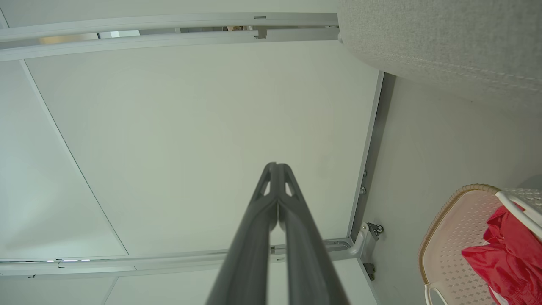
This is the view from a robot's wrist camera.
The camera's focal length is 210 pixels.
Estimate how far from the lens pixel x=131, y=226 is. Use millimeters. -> 979 mm
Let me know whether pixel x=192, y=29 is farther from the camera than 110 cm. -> No
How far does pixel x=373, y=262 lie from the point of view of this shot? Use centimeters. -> 98.1 cm
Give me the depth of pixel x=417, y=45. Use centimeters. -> 20.7 cm
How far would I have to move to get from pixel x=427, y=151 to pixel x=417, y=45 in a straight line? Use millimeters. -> 531 mm
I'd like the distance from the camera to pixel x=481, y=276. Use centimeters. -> 40.4 cm
